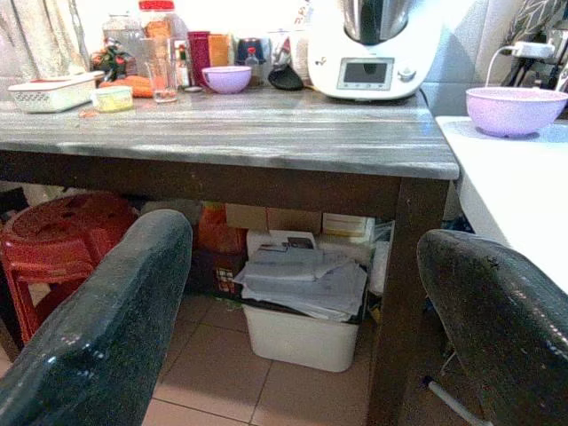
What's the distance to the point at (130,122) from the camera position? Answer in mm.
About 708 millimetres.
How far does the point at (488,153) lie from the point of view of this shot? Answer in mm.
About 499 millimetres.
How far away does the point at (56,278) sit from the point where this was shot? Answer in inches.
About 32.7 inches.
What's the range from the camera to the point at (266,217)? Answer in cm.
About 109.9 centimetres.
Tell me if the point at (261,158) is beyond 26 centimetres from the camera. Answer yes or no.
Yes.
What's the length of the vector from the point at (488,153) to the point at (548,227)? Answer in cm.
About 22.0 centimetres.
